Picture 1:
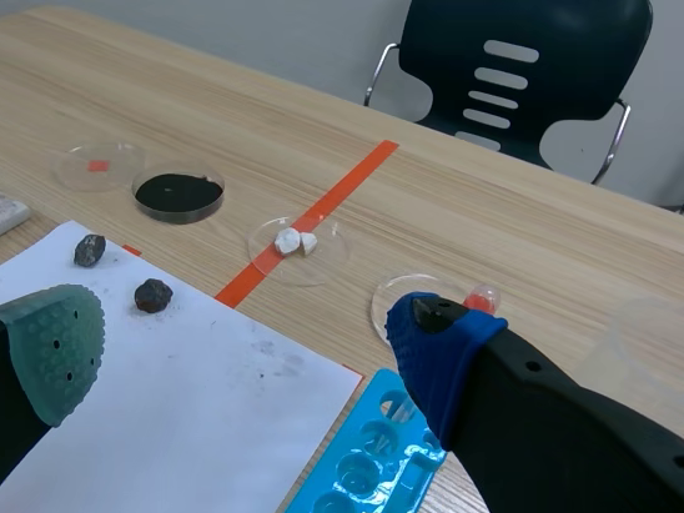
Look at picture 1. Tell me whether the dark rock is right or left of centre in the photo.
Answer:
left
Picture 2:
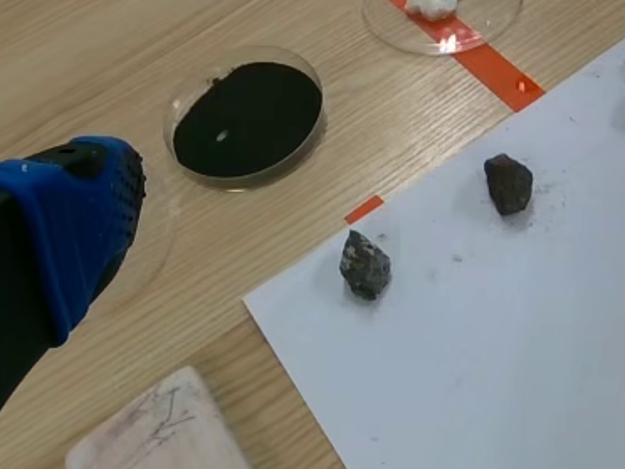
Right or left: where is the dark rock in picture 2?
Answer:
right
